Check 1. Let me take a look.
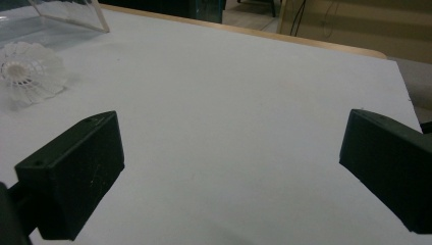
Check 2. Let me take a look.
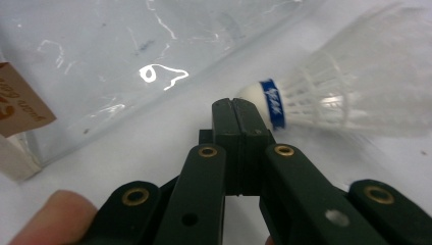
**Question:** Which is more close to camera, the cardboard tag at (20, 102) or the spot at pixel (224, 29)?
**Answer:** The cardboard tag at (20, 102) is nearer the lens.

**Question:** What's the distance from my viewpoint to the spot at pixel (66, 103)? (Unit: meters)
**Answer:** Looks like 0.123 m.

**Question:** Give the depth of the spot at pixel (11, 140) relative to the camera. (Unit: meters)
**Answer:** Approximately 0.088 m.

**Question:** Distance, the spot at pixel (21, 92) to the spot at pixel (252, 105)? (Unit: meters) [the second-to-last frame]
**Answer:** Straight line: 0.261 m.

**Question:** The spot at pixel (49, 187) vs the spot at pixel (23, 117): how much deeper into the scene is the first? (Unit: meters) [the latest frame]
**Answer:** Around 0.021 m, I think.

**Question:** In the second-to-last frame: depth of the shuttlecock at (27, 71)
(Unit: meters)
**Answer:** 0.254 m, roughly.

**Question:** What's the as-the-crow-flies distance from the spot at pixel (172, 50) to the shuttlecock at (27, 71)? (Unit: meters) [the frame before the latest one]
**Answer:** It's about 0.191 m.

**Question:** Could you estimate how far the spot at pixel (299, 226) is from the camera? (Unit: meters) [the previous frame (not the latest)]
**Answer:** Depth: 0.143 m.

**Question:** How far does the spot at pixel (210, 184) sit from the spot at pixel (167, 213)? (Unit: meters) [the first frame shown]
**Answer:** Somewhere around 0.037 m.

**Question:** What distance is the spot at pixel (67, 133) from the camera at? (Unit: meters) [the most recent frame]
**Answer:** Its depth is about 0.115 m.

